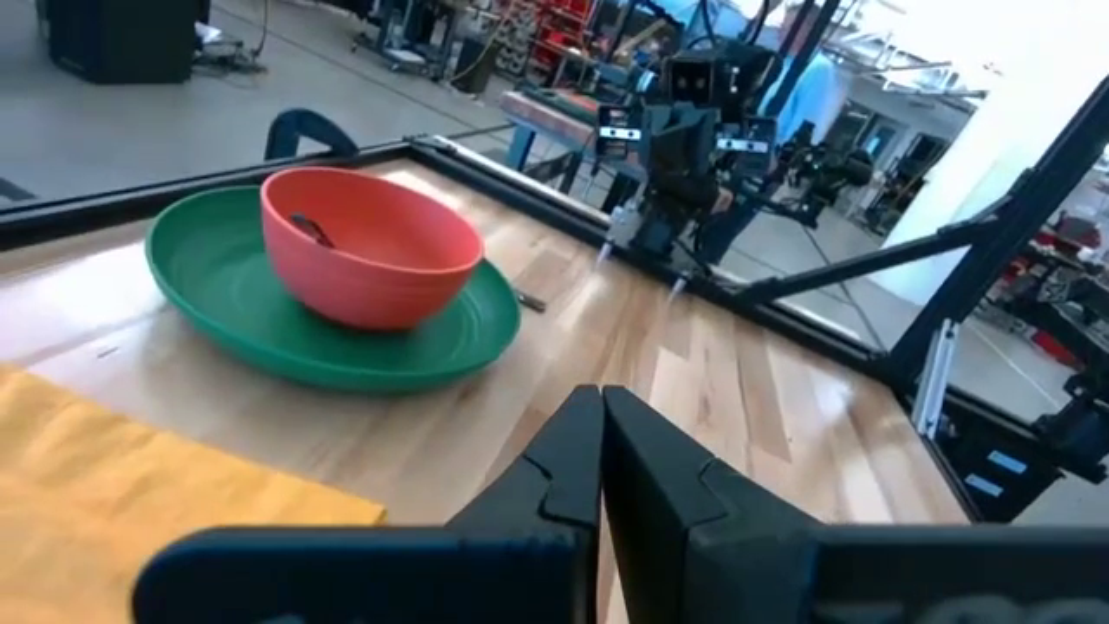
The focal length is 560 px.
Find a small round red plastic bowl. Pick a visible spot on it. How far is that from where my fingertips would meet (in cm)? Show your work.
Where the fingertips would meet: pixel (610, 415), depth ~ 11.0 cm
Small round red plastic bowl: pixel (387, 278), depth ~ 32.5 cm
Ahead = object depth - fingertip depth = 32.5 - 11.0 = 21.5 cm
Right of the fingertips ~ -10.9 cm
Down from the fingertips ~ -4.1 cm
Straight-line distance = sqrt(ahead**2 + right**2 + down**2) = sqrt(21.5**2 + (-10.9)**2 + (-4.1)**2) = 24.5 cm
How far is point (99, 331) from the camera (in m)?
0.303
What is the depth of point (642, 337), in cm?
56.4
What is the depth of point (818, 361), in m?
0.687
